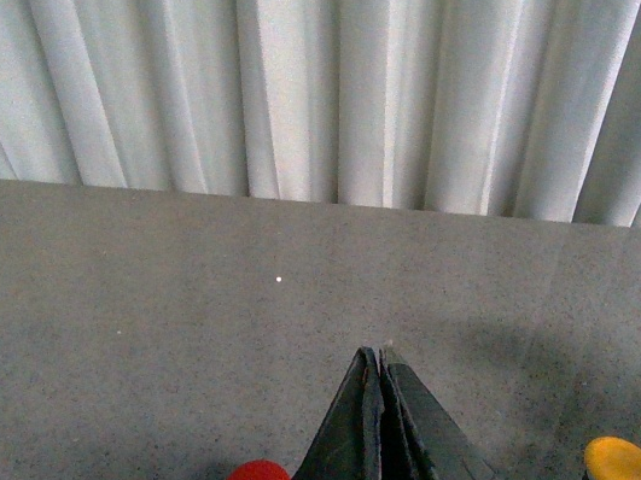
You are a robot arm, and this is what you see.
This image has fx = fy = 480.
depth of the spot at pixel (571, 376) Estimated at 16.4 in.
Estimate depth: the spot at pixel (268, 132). It's roughly 25.6 in from the lens.
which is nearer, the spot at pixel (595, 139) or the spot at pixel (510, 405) The spot at pixel (510, 405) is in front.
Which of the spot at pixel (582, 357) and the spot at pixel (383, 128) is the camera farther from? The spot at pixel (383, 128) lies farther out.
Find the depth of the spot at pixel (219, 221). 27.1 in, roughly.
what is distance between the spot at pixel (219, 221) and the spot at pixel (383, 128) My estimate is 10.3 in.
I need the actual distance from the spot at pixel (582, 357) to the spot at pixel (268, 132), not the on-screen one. Just about 17.9 in.
